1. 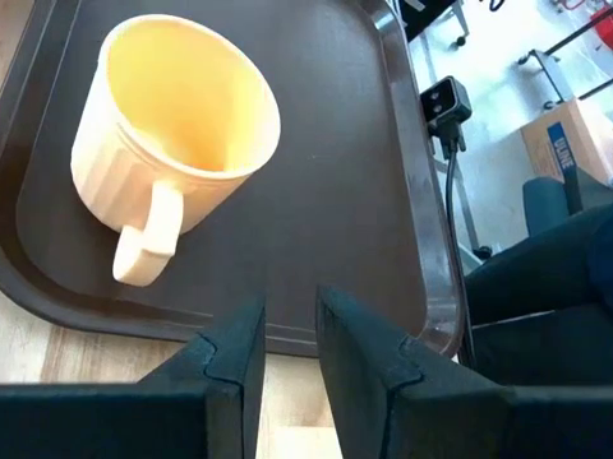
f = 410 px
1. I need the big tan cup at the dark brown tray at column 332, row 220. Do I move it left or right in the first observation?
right
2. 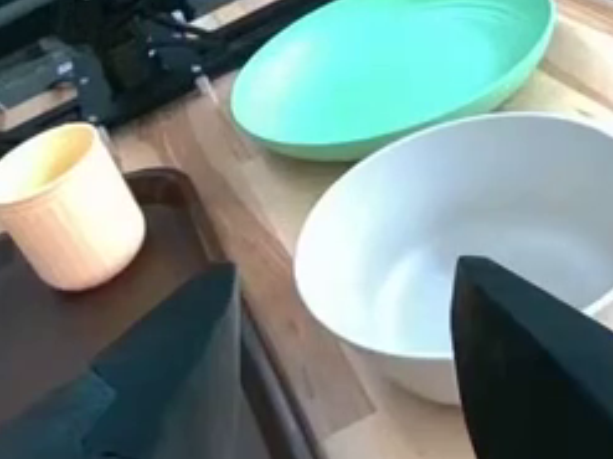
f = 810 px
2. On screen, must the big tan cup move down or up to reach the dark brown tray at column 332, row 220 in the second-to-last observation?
down
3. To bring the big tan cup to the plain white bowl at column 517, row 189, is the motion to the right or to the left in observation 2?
right
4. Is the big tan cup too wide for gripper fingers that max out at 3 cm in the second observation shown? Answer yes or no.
Yes
